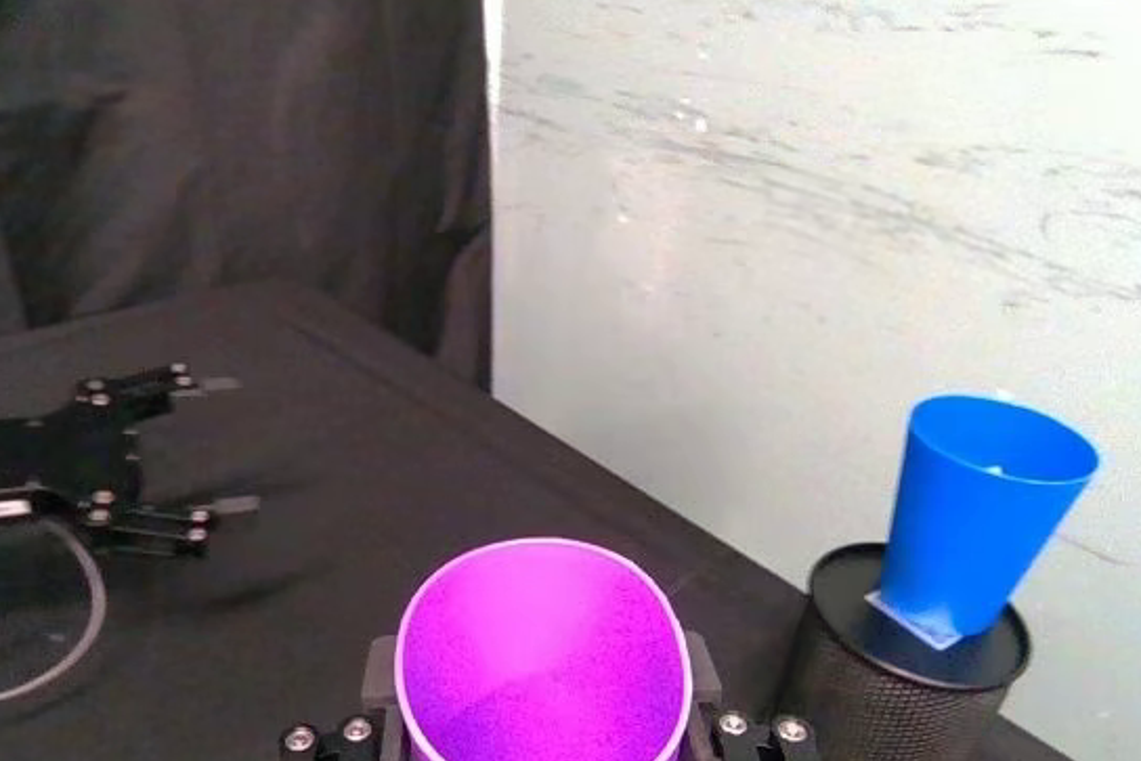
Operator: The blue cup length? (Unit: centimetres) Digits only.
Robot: 9.8
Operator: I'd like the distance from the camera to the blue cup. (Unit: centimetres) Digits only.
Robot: 29.5
